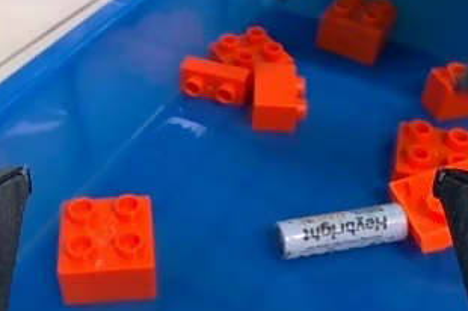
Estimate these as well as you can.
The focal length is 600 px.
**Copying the photo's arrangement of the orange brick at x=107, y=243 and the battery at x=369, y=225 onto a shelf, which side would the battery at x=369, y=225 occupy, right or left?**
right

**For a person facing the camera, which one is on their right, the battery at x=369, y=225 or the orange brick at x=107, y=243?**
the orange brick

